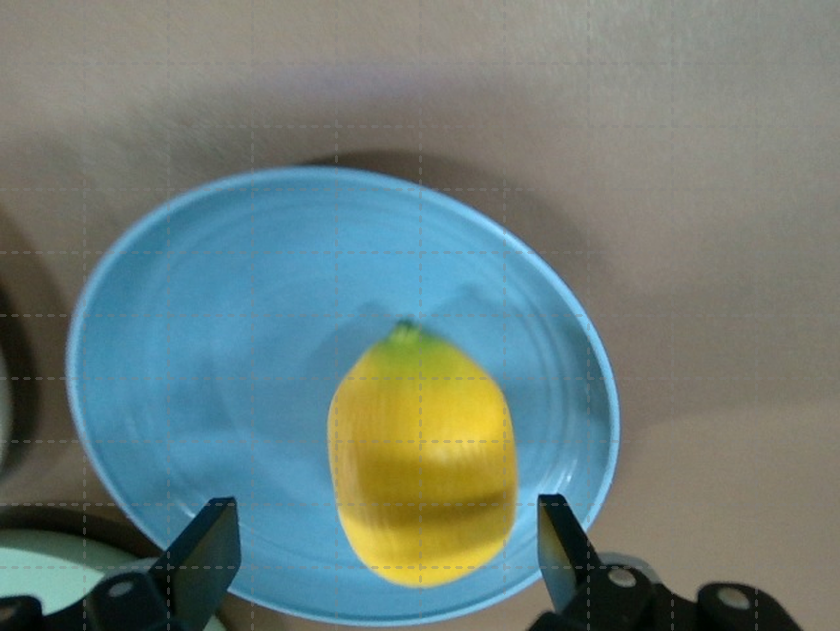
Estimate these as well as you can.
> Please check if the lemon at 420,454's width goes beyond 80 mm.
No.
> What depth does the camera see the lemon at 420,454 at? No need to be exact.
~135 mm.
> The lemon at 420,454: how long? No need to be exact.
~87 mm.
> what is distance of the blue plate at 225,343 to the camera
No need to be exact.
~200 mm.
